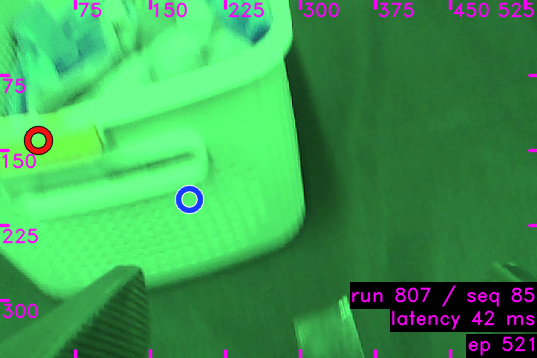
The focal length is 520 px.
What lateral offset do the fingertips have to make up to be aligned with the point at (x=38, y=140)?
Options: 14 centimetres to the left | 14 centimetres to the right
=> 14 centimetres to the left
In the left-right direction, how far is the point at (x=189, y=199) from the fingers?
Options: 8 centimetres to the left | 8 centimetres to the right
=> 8 centimetres to the left
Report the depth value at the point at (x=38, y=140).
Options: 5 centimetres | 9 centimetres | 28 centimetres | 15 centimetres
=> 28 centimetres
